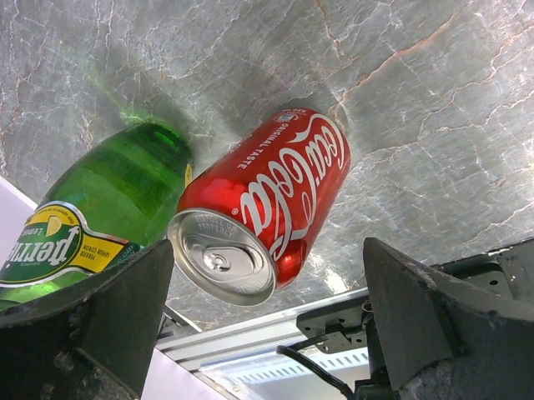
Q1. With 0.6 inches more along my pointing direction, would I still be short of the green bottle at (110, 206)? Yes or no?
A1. Yes

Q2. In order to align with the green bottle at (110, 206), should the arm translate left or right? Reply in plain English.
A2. That's left.

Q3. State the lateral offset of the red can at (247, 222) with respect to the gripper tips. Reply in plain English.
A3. 0.3 inches left to line up with the red can at (247, 222).

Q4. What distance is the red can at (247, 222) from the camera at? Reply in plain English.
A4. About 5.0 inches.

